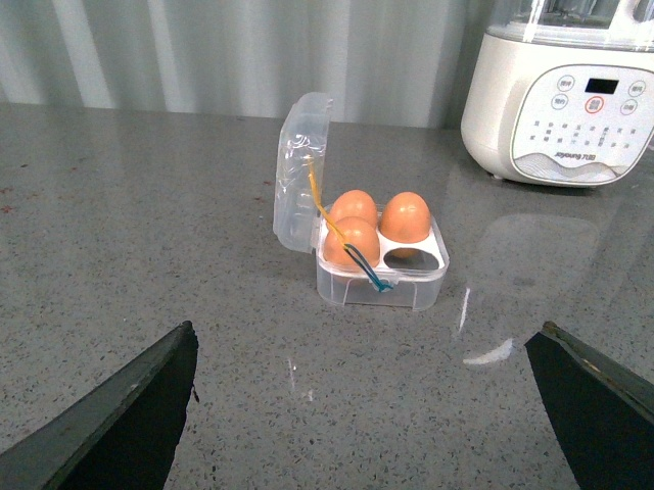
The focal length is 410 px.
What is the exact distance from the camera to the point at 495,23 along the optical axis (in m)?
0.562

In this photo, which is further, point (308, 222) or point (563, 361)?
point (308, 222)

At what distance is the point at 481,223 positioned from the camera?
44.1 centimetres

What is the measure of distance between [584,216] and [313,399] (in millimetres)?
397

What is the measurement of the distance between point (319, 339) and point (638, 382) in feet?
0.716

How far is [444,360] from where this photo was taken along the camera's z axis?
272 millimetres

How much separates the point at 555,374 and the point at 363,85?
697mm

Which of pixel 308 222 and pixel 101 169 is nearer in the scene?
pixel 308 222

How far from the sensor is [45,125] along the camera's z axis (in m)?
0.658

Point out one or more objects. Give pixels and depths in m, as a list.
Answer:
- box (409, 291): 0.301 m
- white kitchen appliance (558, 112): 0.455 m

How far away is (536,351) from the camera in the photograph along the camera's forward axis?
9.9 cm

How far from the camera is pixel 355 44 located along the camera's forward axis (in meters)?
0.676

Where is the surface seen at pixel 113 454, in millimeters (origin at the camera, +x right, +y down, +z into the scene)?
(-35, 34, 67)

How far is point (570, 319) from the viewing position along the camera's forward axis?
0.315 metres

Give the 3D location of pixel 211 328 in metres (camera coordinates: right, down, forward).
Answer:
(-0.081, 0.054, 0.287)

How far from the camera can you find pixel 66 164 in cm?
52.2

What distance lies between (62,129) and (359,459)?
69.0 cm
